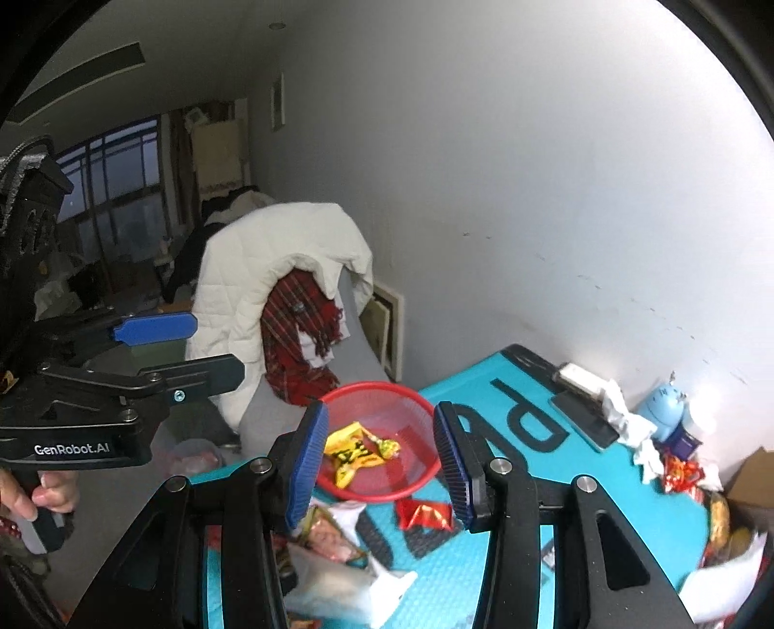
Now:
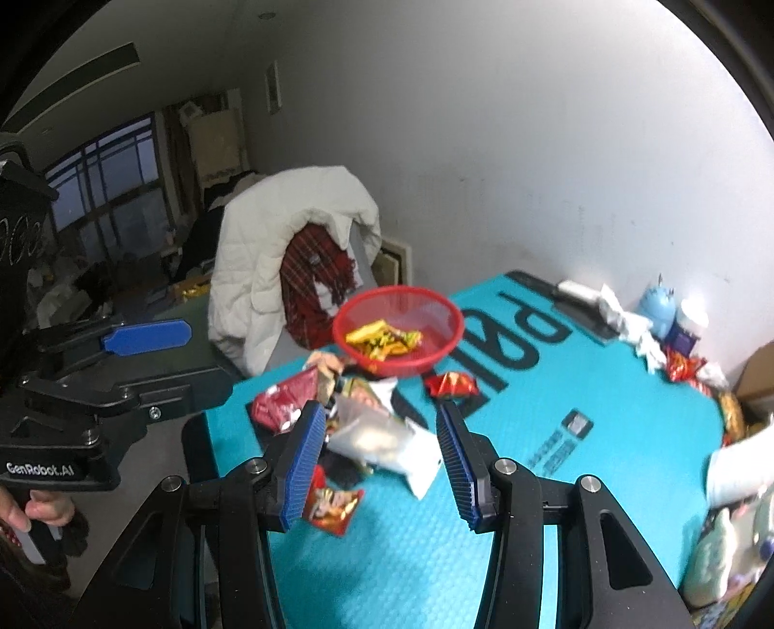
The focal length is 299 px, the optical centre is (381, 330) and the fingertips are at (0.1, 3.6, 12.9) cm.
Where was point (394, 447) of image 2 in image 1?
[352, 592]
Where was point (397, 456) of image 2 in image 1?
[355, 601]
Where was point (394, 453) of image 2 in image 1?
[352, 598]
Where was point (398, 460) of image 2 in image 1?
[356, 605]
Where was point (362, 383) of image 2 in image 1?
[325, 513]
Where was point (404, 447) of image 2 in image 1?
[363, 593]
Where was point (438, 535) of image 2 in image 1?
out of view
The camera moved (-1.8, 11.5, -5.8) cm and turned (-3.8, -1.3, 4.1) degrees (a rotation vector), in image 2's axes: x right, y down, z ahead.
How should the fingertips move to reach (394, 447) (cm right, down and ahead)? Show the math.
In image 1: (352, 592)
Lens distortion: too large to triangulate
Depth by eye ≈ 24.2 cm
Right of the camera ≈ 1.1 cm
Down from the camera ≈ 10.0 cm
From the fingertips = (right, down, depth) - fingertips = (1.1, 10.0, 24.2) - (0.1, 3.6, 12.9) = (1.0, 6.4, 11.3) cm
Between the fingers? no
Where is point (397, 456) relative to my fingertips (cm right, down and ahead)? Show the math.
In image 1: (355, 601)
Lens distortion: too large to triangulate
Depth by eye ≈ 24.2 cm
Right of the camera ≈ 1.4 cm
Down from the camera ≈ 10.8 cm
From the fingertips = (right, down, depth) - fingertips = (1.4, 10.8, 24.2) - (0.1, 3.6, 12.9) = (1.3, 7.2, 11.3) cm
Between the fingers? no
